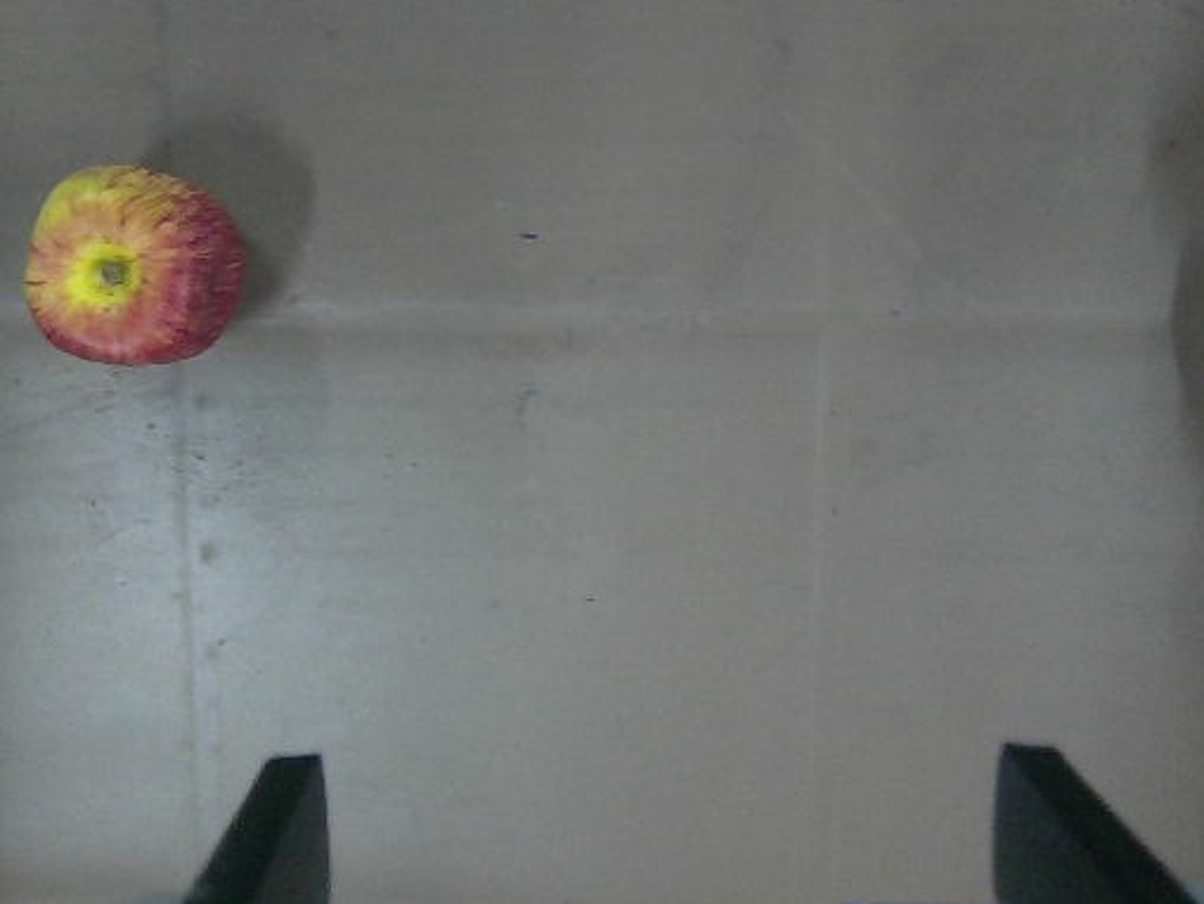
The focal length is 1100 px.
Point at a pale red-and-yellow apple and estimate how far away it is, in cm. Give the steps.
Position in the image: (138, 256)
Endpoints: (118, 363), (153, 172)
Size in pixels = √((153 - 118)² + (363 - 172)²) = 194 px
Actual size ≈ 6.3 cm
Depth = focal length × actual size / size in pixels = 1100 × 6.3 / 194 = 35.7 cm
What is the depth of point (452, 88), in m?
0.402
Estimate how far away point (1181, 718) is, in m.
0.422
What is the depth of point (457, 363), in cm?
41.2
